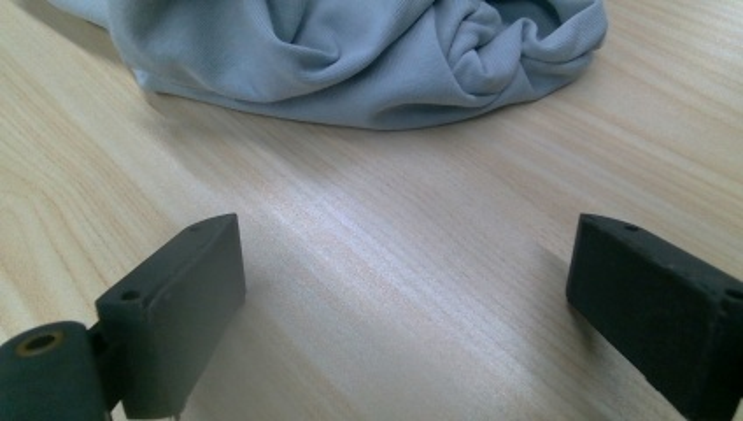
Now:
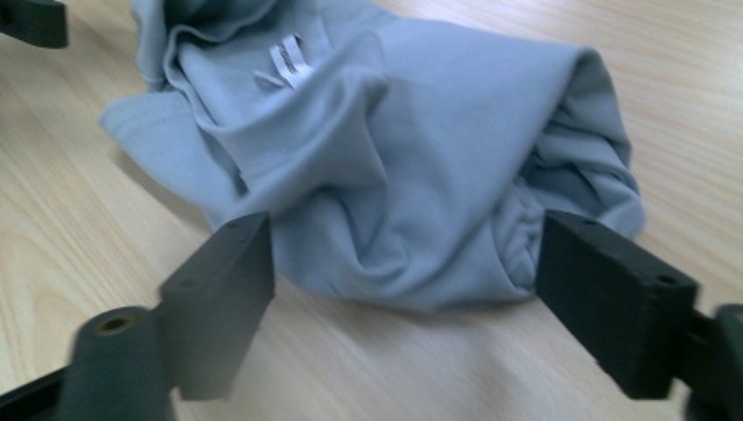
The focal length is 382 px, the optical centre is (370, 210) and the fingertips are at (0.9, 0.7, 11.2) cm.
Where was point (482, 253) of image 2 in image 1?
[424, 45]
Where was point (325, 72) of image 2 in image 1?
out of view
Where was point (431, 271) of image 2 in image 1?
[366, 57]
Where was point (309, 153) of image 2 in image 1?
out of view
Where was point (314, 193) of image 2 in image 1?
out of view
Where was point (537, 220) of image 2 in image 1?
[488, 21]
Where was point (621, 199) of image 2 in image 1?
[582, 7]
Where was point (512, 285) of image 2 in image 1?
[460, 87]
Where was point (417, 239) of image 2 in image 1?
[350, 29]
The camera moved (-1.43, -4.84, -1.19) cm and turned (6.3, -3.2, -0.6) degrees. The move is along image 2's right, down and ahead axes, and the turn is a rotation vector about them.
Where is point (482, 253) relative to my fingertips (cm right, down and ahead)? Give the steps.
In image 1: (424, 45)
Lens distortion: small
With the camera's turn undone = (424, 45) rotated by (-6.3, 3.2, 0.6) degrees = (445, 92)
Parallax in y = 92 − 253 = -161 px
Pixels from centre = 92 − 210 = -118 px
Depth = (focal length × move down − pixels from centre × move ahead) / parallax = (382 × (-4.84) − (-118) × (-1.19)) / (-161) = (-1848.88 − 140.42) / (-161) = -1989.3 / (-161) = 12.4 cm
Right of the camera = (x − centre x) × depth / focal length = (482 − 370) × 12.4 / 382 = 3.6 cm
Down from the camera = (y − centre y) × depth / focal length = (253 − 210) × 12.4 / 382 = 1.4 cm
From the fingertips = (right, down, depth) − fingertips = (3.6, 1.4, 12.4) − (0.9, 0.7, 11.2) = (2.7, 0.7, 1.2) cm
If I closed now, would that point be between the fingertips? maybe
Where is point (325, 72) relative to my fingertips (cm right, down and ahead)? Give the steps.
In image 1: out of view, so can't triangulate
Estimated depth ≈ 11.2 cm
Right of the camera = (x − centre x) × depth / focal length = (325 − 370) × 11.2 / 382 = -1.3 cm
Down from the camera = (y − centre y) × depth / focal length = (72 − 210) × 11.2 / 382 = -4.0 cm
From the fingertips = (right, down, depth) − fingertips = (-1.3, -4.0, 11.2) − (0.9, 0.7, 11.2) = (-2.2, -4.7, 0.0) cm
If I closed now, would that point be between the fingertips? no
